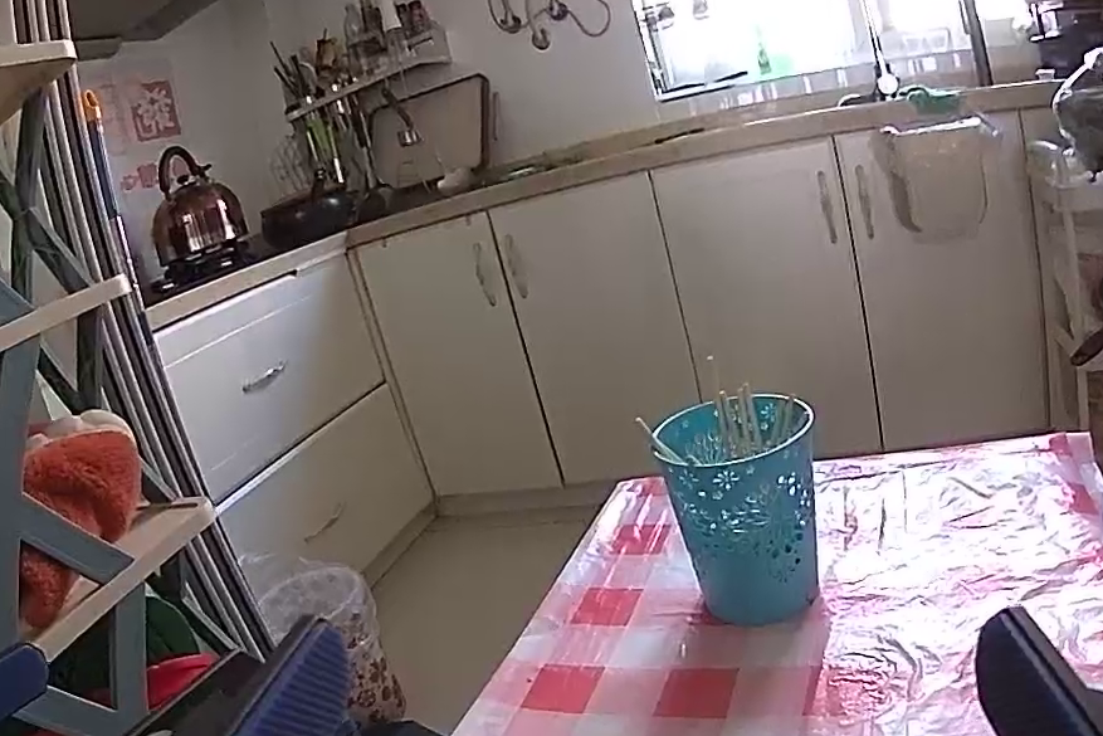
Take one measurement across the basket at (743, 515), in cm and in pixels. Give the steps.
Real span ≈ 10.8 cm
Opposite edges: (677, 519), (814, 503)
Apparent span = sqrt((814 - 677)^2 + (519 - 503)^2) = 138 px
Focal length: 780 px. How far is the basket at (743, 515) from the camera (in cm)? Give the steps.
Distance = focal length * real span / apparent span = 780 * 10.8 / 138 = 61.0 cm
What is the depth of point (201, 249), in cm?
152.4
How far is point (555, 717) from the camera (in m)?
0.56
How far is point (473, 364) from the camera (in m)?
1.77
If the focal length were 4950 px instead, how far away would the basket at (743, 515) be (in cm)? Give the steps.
Distance = focal length * real span / apparent span = 4950 * 10.8 / 138 = 387.4 cm
